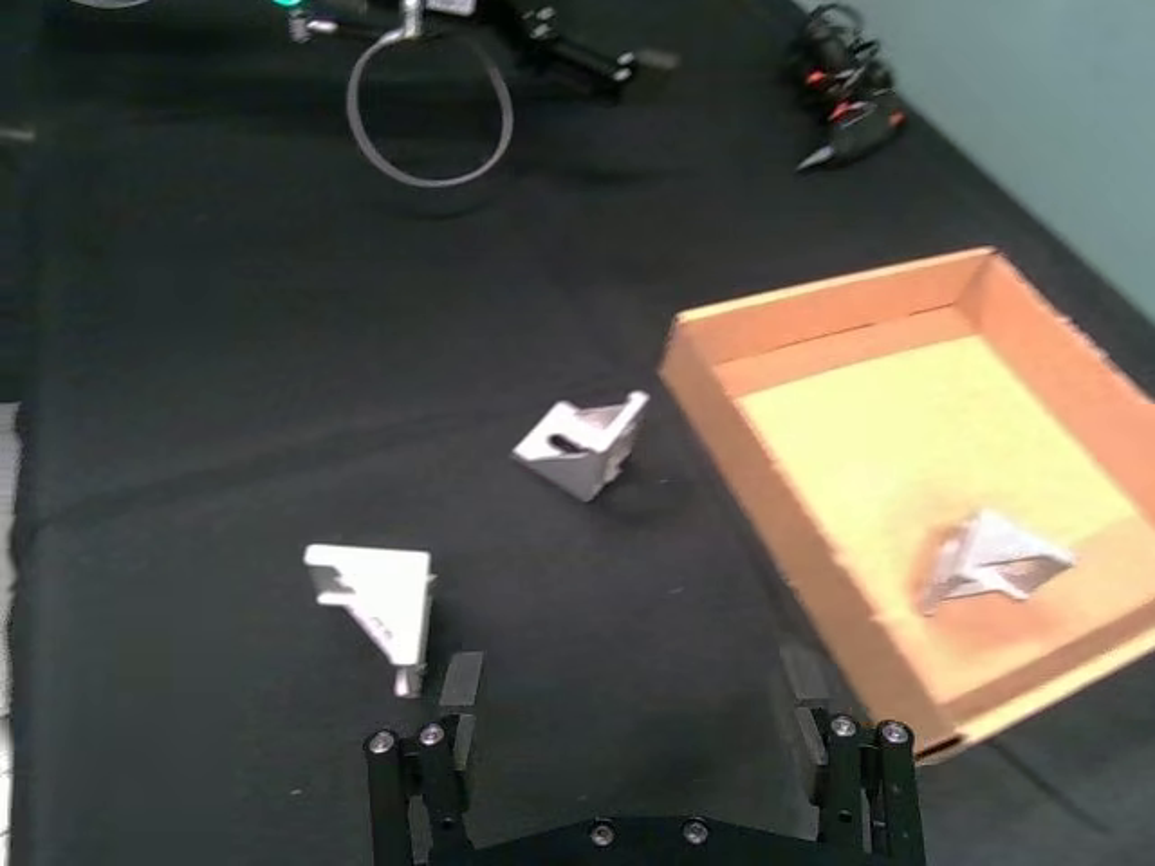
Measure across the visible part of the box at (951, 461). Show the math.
Physical size ≈ 20.4 cm
Edge pixels: (840, 278), (1086, 684)
Size in pixels = √((1086 − 840)² + (684 − 278)²) = 475 px
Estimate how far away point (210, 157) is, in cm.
39.8
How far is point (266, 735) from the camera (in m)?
0.23
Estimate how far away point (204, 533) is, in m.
0.27
